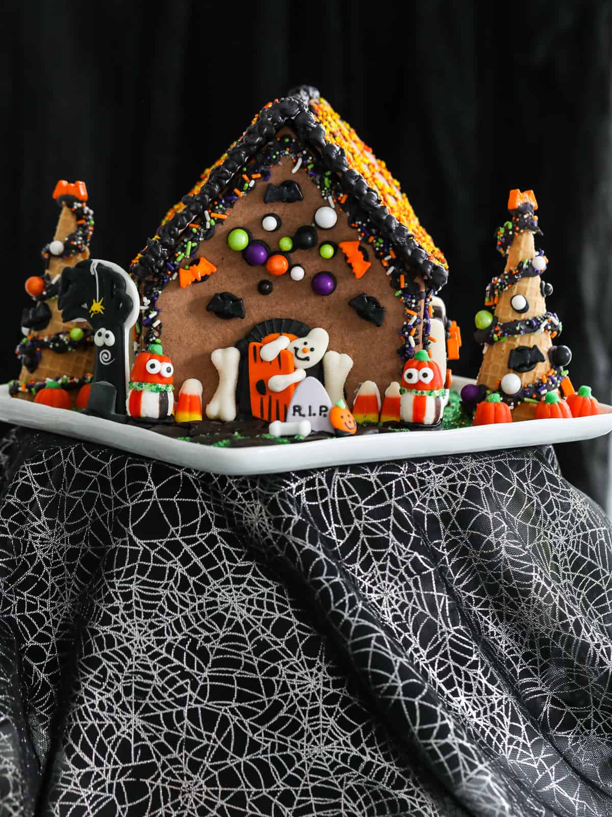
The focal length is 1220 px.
Input: Measure the width of the gingerbread house from the image. (Unit: meters)
Output: 0.171 m
Input: If I drew a straight line from the gingerbread house located at (289, 268) to the jack-o-lantern candy located at (422, 391), how long would it be, in meters?
Output: 0.106 m
Input: Width of the jack-o-lantern candy located at (422, 391) greater than 0.041 m? True or false?
Output: false
Input: how long is the thing, the jack-o-lantern candy located at (422, 391)
(Unit: meters)
Output: 0.041 m
Input: How long is the white icing bone located at (225, 385) in actual size, in meters?
Output: 0.042 m
